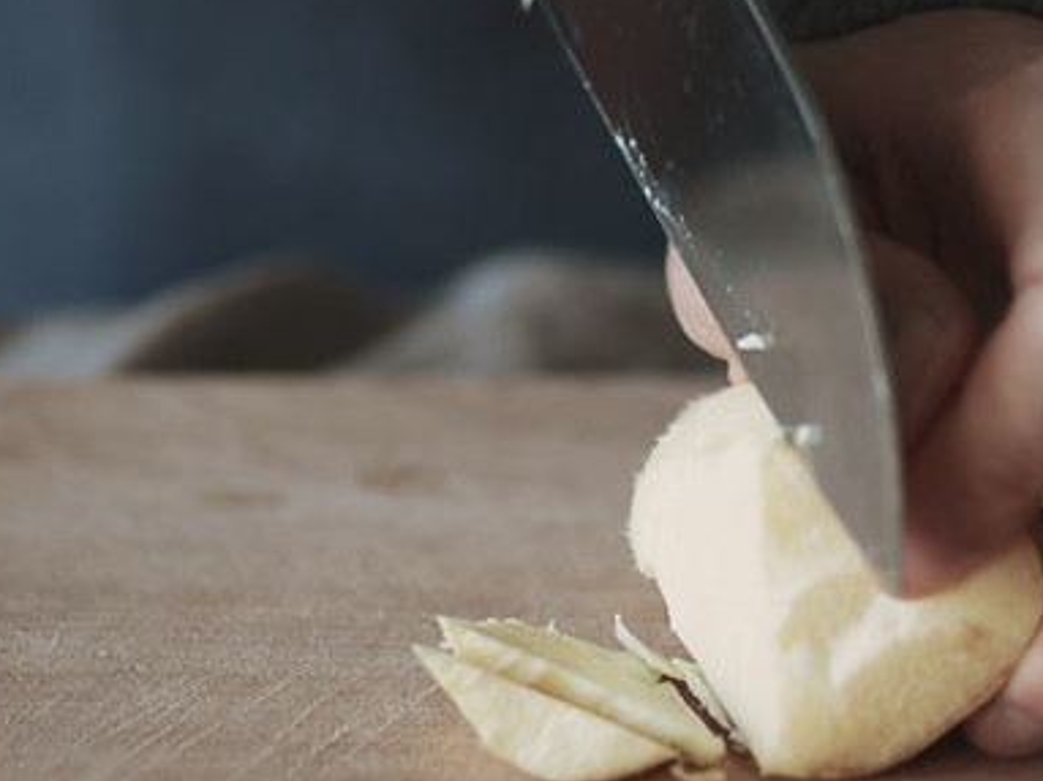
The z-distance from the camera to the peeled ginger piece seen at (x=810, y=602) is 0.360 m.
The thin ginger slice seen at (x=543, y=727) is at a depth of 0.366 m.
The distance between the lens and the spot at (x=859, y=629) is 0.359 m.
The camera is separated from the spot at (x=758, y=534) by 0.367 m.
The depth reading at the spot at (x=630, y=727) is 0.367 m.
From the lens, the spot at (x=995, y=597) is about 0.357 m away.
